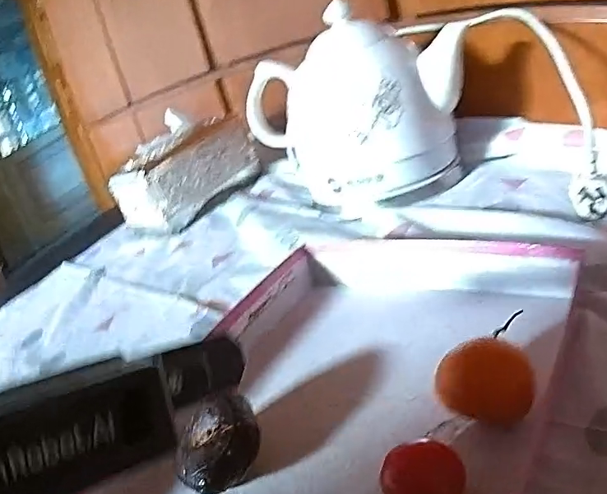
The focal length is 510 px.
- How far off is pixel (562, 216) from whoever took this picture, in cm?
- 34 centimetres
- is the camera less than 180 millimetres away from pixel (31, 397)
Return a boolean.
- True
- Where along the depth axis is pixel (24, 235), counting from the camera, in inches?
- 147 inches
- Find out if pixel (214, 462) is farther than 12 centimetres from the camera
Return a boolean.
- True
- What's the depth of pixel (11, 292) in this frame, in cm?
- 74 centimetres
